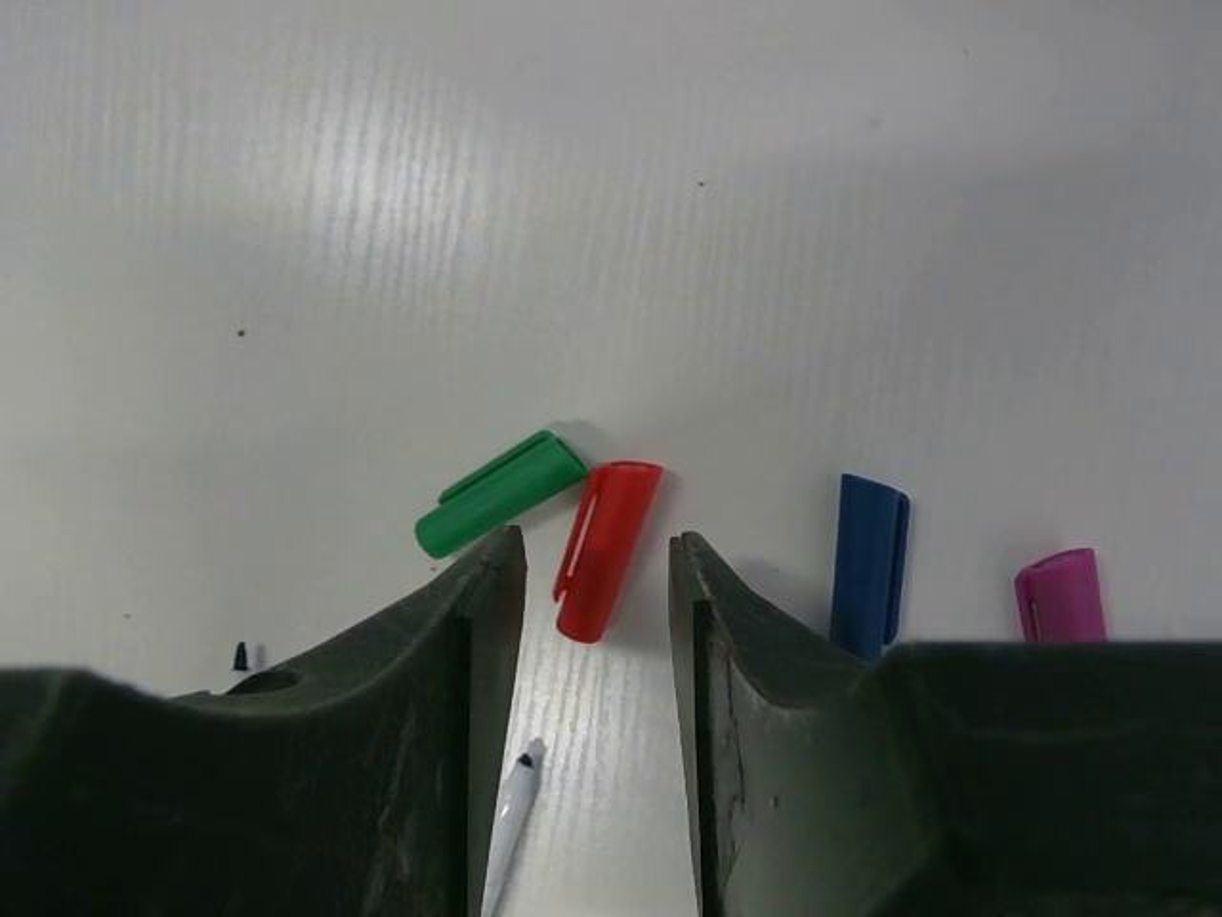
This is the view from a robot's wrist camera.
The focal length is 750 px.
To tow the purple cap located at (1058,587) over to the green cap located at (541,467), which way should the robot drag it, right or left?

Left

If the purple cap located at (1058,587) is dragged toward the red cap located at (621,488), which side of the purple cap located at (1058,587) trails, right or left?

Right

